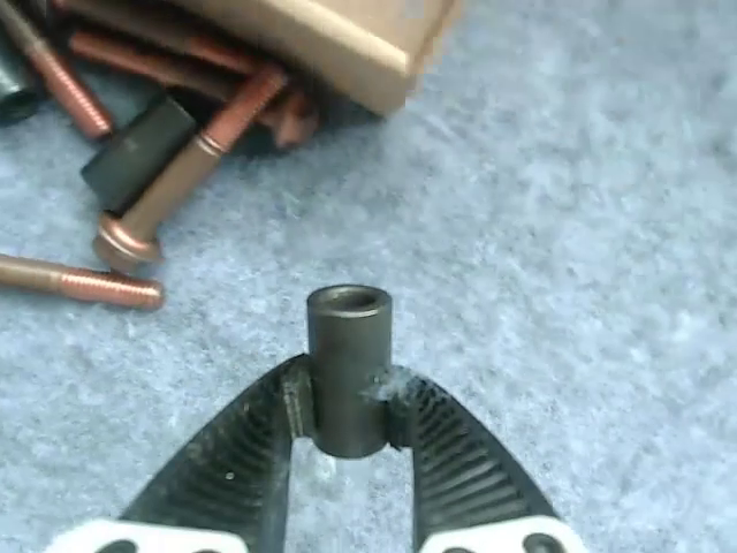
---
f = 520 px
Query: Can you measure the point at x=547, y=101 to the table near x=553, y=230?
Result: 4.0 centimetres.
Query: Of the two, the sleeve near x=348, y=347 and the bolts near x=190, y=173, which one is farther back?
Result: The bolts.
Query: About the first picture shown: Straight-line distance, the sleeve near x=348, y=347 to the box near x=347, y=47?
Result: 6.3 centimetres.
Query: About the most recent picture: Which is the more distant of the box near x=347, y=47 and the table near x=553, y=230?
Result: The table.
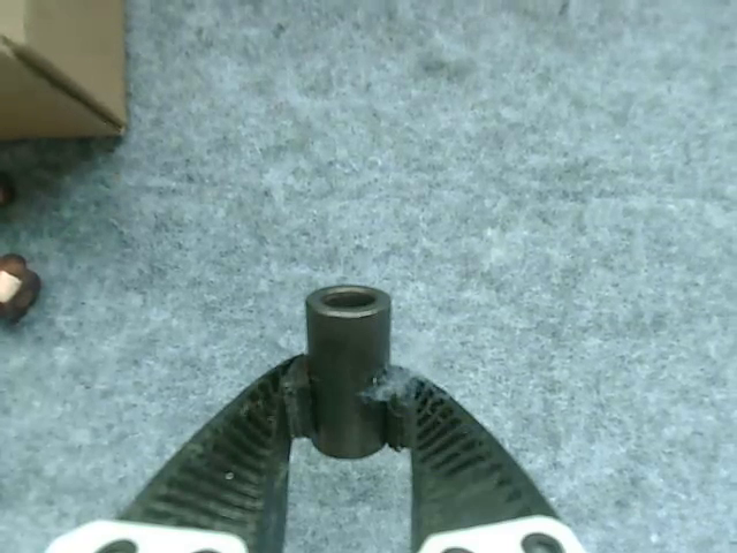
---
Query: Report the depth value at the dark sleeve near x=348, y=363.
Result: 10.8 centimetres.
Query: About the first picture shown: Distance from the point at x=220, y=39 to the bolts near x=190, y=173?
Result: 3.9 centimetres.
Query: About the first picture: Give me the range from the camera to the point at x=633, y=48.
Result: 16.2 centimetres.
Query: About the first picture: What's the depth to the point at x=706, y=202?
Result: 17.0 centimetres.
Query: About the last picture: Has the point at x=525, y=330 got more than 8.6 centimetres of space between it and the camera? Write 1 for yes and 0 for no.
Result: 1
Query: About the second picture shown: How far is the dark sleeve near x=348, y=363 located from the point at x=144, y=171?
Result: 9.9 centimetres.
